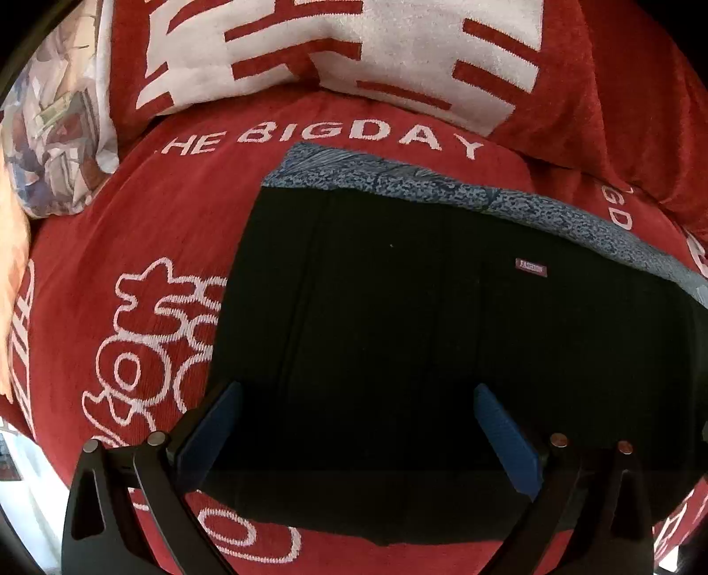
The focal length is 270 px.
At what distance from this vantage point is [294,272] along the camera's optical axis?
12.5 centimetres

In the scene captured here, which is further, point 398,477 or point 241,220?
point 241,220

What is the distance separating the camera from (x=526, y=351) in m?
0.113

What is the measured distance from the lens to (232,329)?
117mm

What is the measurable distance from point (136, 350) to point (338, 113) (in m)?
0.218

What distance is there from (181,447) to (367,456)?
0.239 ft

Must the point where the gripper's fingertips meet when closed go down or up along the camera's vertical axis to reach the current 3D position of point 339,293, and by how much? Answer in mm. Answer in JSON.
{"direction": "up", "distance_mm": 39}

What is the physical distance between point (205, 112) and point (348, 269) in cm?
22.0

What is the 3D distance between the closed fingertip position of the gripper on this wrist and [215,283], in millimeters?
87

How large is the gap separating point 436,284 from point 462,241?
0.028 meters

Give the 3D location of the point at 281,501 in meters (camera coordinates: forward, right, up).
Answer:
(0.095, -0.034, -0.089)

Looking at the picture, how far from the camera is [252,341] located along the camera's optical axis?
11.5 centimetres

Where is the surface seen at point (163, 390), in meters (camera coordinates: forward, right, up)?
(0.115, -0.104, -0.048)

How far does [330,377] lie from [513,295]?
0.095 metres

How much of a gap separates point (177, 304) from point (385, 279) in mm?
113

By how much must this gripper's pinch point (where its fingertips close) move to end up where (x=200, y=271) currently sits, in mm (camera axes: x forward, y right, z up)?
(4, -87, 52)

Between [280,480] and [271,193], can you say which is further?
[271,193]

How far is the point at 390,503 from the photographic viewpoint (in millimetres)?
96

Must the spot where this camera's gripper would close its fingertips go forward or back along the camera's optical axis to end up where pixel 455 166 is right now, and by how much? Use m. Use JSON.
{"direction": "forward", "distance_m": 0.032}

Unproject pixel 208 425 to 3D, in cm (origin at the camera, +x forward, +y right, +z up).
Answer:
(7.7, -5.1, -4.2)

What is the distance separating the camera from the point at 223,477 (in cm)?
9.6

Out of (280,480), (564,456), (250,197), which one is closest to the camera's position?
(564,456)

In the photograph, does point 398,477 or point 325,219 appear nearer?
point 398,477

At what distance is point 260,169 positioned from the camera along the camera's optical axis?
15.8 centimetres

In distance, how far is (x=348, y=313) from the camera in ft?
0.389

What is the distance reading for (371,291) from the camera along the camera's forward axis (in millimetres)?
122

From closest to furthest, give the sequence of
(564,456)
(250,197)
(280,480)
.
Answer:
(564,456) < (280,480) < (250,197)
